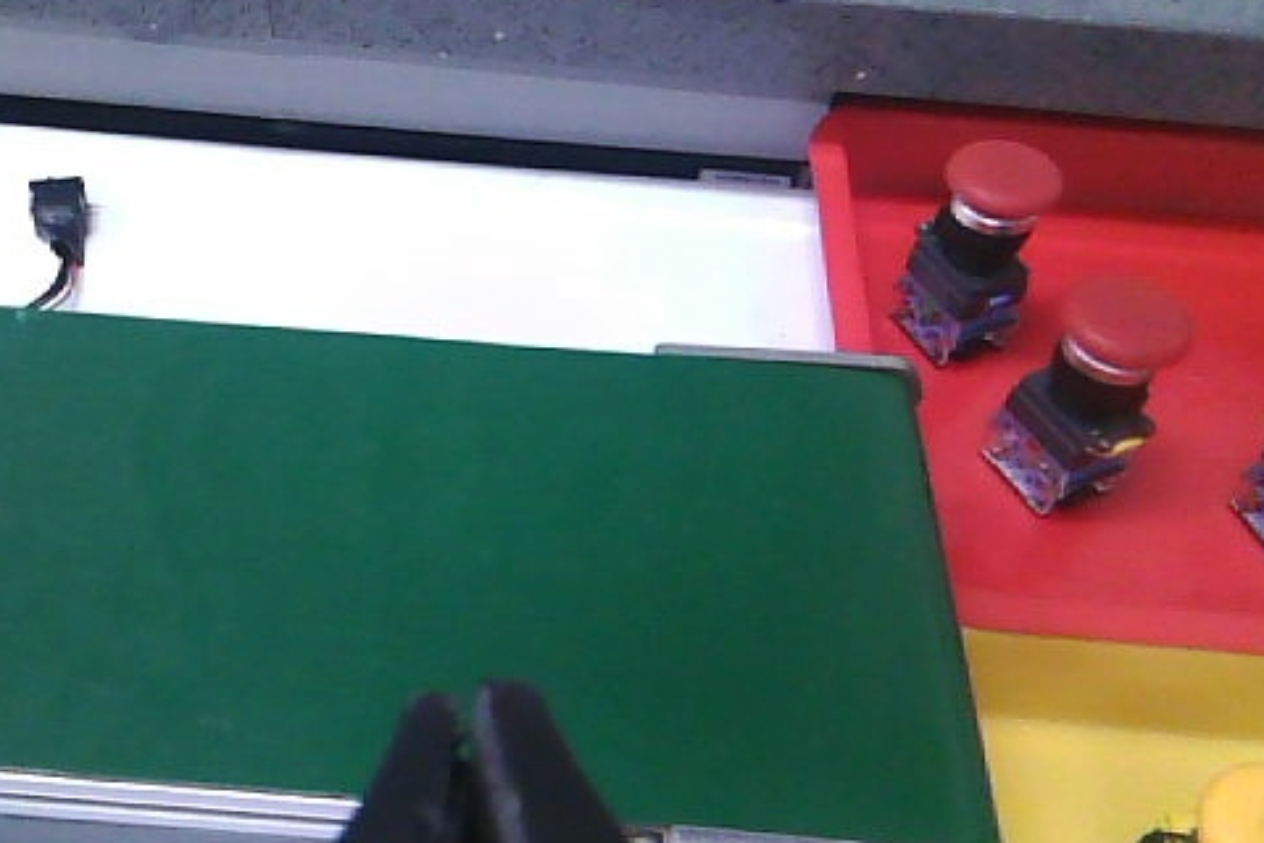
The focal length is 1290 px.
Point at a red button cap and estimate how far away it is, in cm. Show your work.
Pixel: (1007, 177)
Opposite edges: (946, 180), (1059, 180)
Size in pixels = 1059 - 946 = 113 px
Real size ≈ 3.6 cm
Distance from the camera = focal length × real size / size in pixels = 1290 × 3.6 / 113 = 41.1 cm
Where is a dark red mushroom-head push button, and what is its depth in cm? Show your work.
Pixel: (965, 275)
Opposite edges: (938, 364), (1011, 141)
Size in pixels = √((1011 - 938)² + (364 - 141)²) = 235 px
Real size ≈ 8.2 cm
Distance from the camera = focal length × real size / size in pixels = 1290 × 8.2 / 235 = 45.0 cm
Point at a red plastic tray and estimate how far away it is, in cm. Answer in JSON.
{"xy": [1199, 209], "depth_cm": 52.7}
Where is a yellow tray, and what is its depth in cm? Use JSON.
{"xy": [1107, 731], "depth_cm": 38.3}
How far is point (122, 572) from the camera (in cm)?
33.4
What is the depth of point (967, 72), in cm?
48.7
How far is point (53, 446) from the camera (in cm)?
36.1
